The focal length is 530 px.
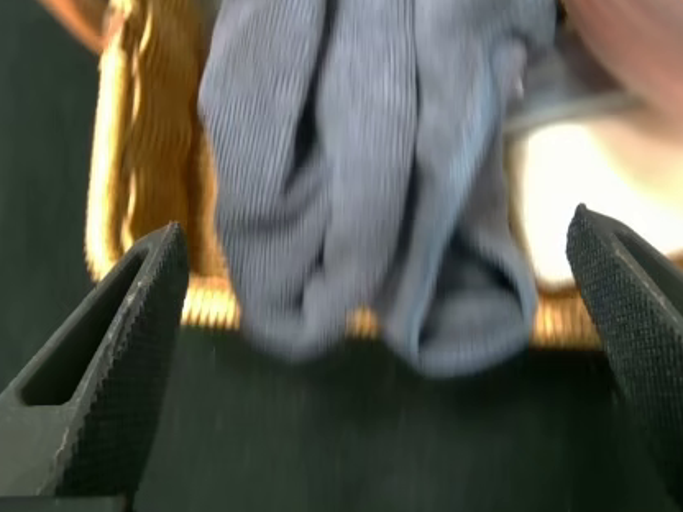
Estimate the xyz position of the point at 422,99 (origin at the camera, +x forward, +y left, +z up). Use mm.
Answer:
(152, -23, 45)

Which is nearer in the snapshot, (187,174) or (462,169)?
(462,169)

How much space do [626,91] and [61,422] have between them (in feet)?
0.644

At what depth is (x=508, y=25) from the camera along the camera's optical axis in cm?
16.0

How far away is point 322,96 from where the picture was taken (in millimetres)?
157

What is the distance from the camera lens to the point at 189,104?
8.87 inches

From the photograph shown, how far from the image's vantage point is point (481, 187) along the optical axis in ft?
0.509

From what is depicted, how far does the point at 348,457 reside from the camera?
21.9cm

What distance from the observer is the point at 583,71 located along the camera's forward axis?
187mm

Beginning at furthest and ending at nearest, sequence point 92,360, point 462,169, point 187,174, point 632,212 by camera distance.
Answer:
1. point 187,174
2. point 632,212
3. point 462,169
4. point 92,360

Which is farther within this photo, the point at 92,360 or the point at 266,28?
the point at 266,28

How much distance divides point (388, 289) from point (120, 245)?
0.087m

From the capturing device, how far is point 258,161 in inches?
6.02

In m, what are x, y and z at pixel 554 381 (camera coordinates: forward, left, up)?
(0.216, -0.086, -0.051)

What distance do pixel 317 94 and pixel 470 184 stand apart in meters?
0.052

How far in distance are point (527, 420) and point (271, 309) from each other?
0.124 m

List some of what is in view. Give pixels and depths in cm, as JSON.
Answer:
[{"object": "grey cloth", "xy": [362, 153], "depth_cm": 14.8}]

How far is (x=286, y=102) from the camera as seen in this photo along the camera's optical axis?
0.154 m
